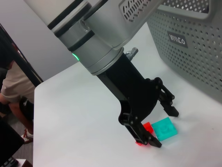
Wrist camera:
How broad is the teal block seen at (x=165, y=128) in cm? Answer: 3.2
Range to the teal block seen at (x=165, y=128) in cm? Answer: 33.7
